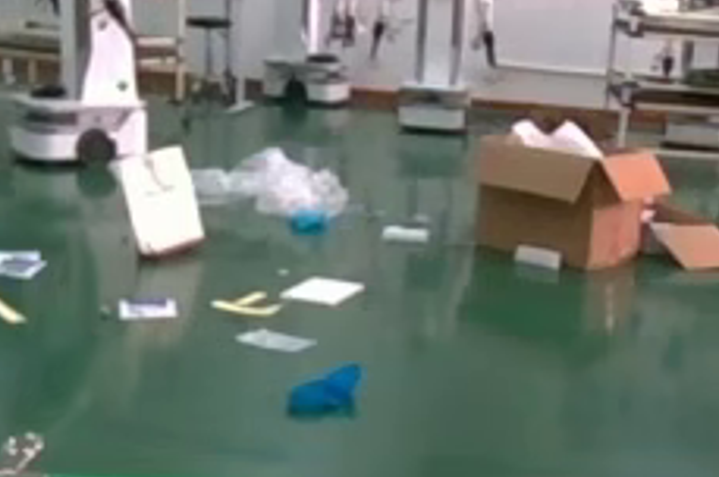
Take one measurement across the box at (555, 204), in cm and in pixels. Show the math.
Physical span ≈ 61.9 cm
Edge pixels: (477, 197), (643, 213)
Span in pixels = √((643 − 477)² + (213 − 197)²) = 167 px
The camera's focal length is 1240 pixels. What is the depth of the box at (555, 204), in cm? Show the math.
Depth = focal length × physical span ÷ span in pixels = 1240 × 61.9 ÷ 167 = 459.6 cm
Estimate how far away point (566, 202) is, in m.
4.419
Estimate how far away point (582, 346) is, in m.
3.730
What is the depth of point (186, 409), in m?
2.946
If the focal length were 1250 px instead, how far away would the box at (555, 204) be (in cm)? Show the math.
Depth = focal length × physical span ÷ span in pixels = 1250 × 61.9 ÷ 167 = 463.3 cm
